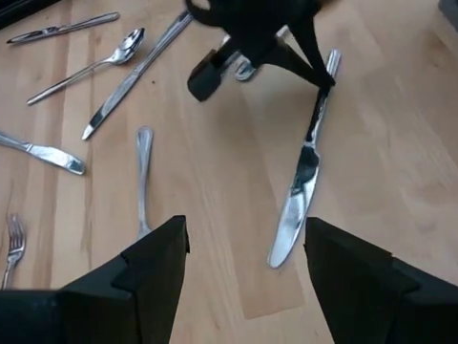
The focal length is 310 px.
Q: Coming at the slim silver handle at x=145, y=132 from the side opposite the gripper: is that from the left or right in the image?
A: left
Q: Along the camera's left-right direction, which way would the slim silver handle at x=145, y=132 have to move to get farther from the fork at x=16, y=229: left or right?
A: right
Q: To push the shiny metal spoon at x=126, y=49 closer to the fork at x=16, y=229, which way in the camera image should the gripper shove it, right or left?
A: left
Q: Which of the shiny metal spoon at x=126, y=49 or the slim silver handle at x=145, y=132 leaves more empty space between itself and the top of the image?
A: the slim silver handle
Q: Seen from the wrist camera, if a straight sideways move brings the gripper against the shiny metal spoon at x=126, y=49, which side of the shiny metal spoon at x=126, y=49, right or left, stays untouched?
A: left
